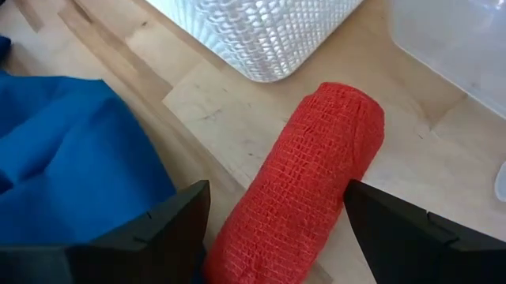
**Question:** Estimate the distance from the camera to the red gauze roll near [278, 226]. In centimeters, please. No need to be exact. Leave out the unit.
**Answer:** 10

